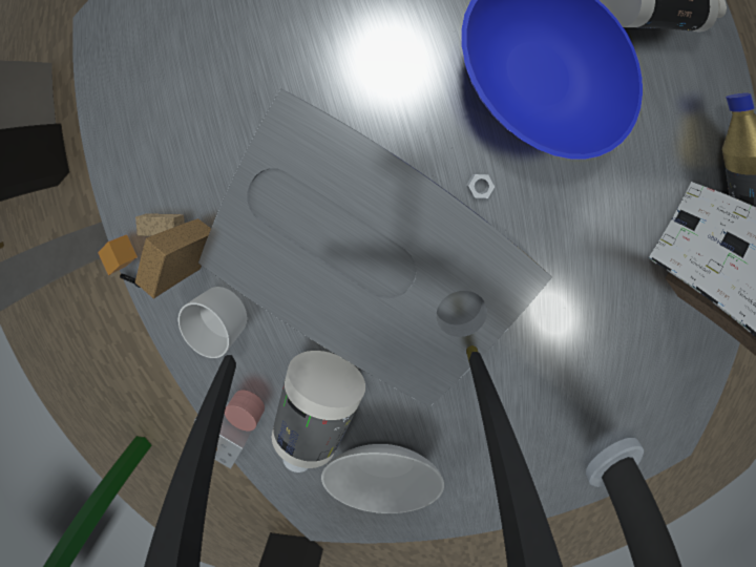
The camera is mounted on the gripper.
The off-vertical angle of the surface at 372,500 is 36 deg.
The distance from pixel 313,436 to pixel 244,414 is 100 mm.
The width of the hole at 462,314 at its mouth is 36 mm.
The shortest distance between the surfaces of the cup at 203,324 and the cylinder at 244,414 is 67 mm.
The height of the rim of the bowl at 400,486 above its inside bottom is 35 mm.
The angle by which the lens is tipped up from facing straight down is 22 deg.
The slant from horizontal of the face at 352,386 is 90 deg.
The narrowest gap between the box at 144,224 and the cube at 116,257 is 33 mm.
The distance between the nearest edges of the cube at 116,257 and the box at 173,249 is 69 mm.
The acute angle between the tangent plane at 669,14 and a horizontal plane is 57 deg.
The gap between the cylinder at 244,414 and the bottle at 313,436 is 23 mm.
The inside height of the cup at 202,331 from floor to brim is 31 mm.
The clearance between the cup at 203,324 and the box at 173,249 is 18 mm.
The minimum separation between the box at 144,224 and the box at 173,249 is 7 mm.
